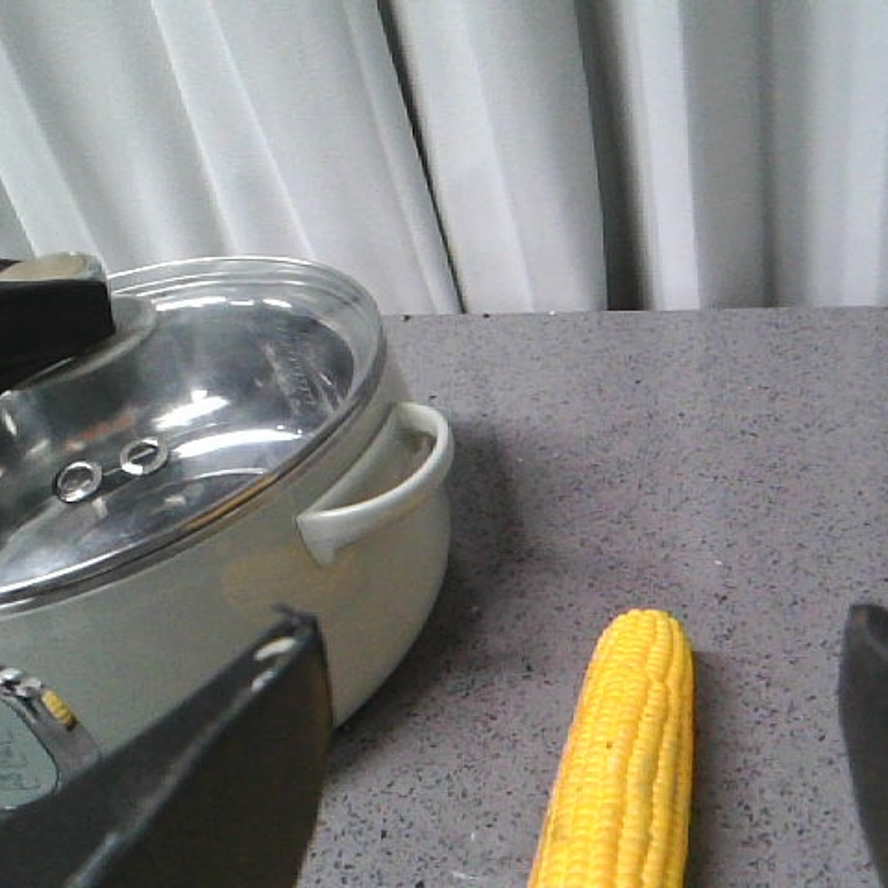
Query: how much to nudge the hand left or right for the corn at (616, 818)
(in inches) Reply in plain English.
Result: To be in line with the corn at (616, 818), the fingertips should slide 0.5 inches right.
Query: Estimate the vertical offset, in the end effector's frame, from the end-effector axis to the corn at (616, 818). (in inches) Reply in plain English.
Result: For the arm to point straight at the corn at (616, 818), its up/down shift in the gripper's frame is 5.9 inches down.
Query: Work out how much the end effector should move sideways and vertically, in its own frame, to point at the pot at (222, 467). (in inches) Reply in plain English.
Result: To center the pot at (222, 467) on the tool axis, the gripper moves 7.3 inches left and 4.8 inches down.
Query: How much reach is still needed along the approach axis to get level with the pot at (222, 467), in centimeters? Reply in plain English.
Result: The pot at (222, 467) lies ahead of the gripper tips, along the gripper axis, by 35.0 centimeters.
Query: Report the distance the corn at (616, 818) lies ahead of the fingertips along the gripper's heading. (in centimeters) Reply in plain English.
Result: Measured along the approach axis, the fingertips are short of the corn at (616, 818) by 13.0 centimeters.
